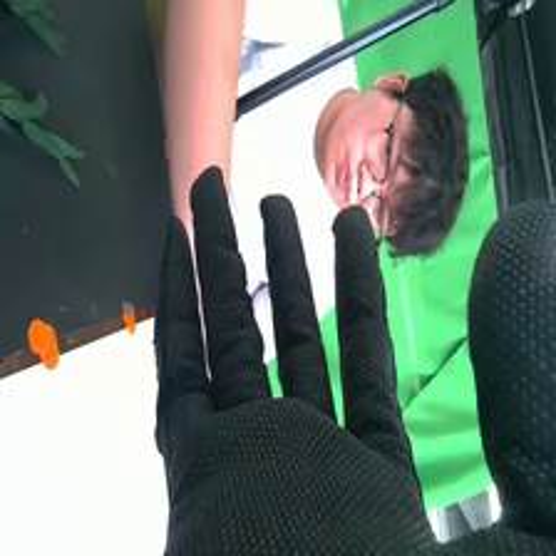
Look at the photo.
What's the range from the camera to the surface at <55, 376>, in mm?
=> 193 mm
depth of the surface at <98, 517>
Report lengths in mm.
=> 213 mm
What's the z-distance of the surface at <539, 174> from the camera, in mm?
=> 2142 mm
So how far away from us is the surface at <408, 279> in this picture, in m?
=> 1.38 m
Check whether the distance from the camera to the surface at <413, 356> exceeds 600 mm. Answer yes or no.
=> yes
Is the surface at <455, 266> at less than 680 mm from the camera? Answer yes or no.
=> no
